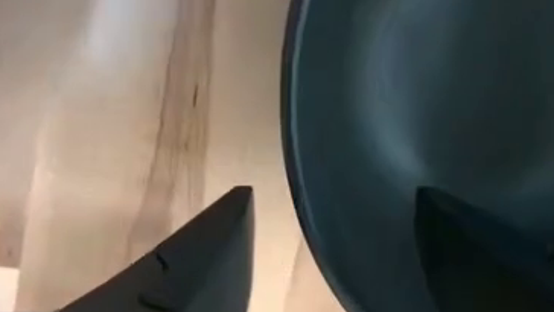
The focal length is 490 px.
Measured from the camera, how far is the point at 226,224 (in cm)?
8.4

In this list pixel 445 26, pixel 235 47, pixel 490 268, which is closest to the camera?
pixel 490 268

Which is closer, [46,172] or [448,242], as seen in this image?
[448,242]

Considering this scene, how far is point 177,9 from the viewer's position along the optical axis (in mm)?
151

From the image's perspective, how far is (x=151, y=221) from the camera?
0.547 ft

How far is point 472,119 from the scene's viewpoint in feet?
0.47

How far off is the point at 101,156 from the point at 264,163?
5.2 cm

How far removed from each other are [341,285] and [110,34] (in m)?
0.10

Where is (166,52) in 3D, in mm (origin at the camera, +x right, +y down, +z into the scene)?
(-34, -32, 153)

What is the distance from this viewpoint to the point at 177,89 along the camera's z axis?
15.7 cm

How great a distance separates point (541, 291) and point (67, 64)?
138 mm

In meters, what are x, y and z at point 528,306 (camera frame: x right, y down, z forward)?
(0.034, 0.020, 0.066)

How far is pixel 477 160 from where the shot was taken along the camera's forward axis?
0.14m

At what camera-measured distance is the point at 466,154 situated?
0.474ft

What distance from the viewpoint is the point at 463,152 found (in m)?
0.14

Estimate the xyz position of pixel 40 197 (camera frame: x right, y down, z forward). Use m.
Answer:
(-0.074, 0.013, 0.159)

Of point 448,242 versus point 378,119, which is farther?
point 378,119

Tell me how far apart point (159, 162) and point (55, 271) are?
49mm

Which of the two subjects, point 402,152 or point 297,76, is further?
point 402,152

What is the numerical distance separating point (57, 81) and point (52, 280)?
65mm

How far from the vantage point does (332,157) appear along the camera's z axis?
117 mm

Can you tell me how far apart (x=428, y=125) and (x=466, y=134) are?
0.01 metres

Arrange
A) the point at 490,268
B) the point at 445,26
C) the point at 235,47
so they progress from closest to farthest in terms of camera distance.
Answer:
the point at 490,268, the point at 445,26, the point at 235,47
